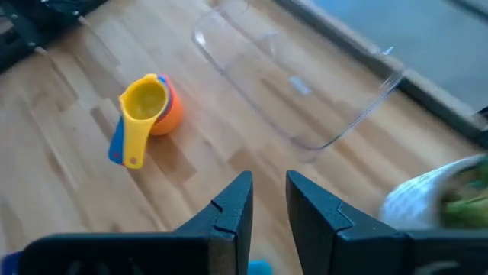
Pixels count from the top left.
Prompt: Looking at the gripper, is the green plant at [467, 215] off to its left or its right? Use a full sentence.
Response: For alignment with the green plant at [467, 215], the direction of travel is right.

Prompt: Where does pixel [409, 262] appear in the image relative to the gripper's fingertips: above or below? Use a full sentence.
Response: Pixel [409, 262] appears below the gripper's fingertips in the image.

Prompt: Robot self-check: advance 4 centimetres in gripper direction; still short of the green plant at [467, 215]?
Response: yep

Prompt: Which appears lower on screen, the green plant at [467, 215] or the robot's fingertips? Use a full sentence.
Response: The green plant at [467, 215] is lower in the camera image.

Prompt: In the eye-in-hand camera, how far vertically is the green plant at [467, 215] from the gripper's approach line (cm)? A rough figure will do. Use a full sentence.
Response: Relative to where the jaws point in the wrist view, the green plant at [467, 215] is 7 centimetres down.

